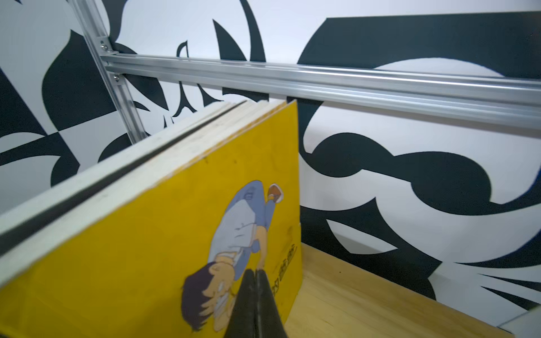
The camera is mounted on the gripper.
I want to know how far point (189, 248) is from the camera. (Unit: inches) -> Maybe 3.4 inches.
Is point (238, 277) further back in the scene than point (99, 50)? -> no
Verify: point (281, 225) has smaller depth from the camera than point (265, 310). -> no
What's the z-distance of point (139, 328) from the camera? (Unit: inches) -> I'd estimate 2.9 inches.
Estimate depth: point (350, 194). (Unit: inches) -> It's about 12.4 inches away.
